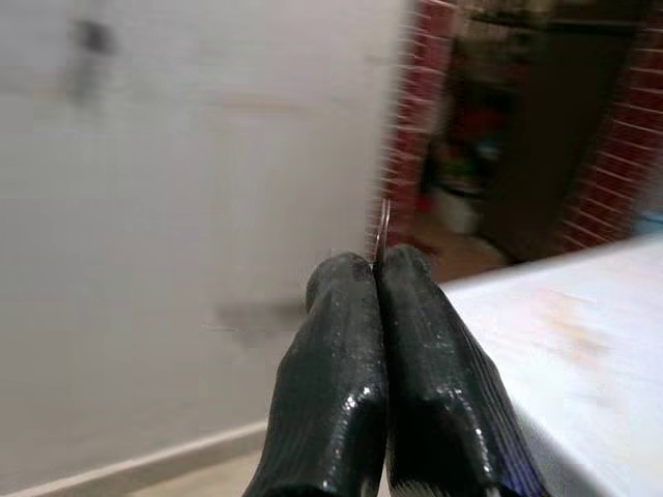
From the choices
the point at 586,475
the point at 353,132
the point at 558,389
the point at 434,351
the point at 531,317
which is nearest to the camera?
the point at 434,351

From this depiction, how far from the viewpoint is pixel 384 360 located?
6.5 cm

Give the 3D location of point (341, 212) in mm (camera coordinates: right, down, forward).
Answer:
(23, -57, 824)

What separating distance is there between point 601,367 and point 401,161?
534mm

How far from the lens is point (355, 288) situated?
0.248ft

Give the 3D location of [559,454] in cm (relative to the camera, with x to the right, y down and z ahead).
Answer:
(14.7, 13.5, 26.6)

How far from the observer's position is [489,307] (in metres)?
0.401

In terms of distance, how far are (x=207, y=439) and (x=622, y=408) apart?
2.736 feet

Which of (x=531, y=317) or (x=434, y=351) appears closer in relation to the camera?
(x=434, y=351)

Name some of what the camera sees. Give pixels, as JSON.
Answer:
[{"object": "thin metal key ring", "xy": [384, 223]}]

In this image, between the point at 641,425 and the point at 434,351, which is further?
the point at 641,425

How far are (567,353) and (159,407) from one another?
756 mm

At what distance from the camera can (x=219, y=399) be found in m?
0.881

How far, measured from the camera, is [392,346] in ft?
0.220

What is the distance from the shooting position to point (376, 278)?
0.090 metres

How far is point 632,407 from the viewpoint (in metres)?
0.310

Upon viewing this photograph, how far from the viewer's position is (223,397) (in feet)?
2.899
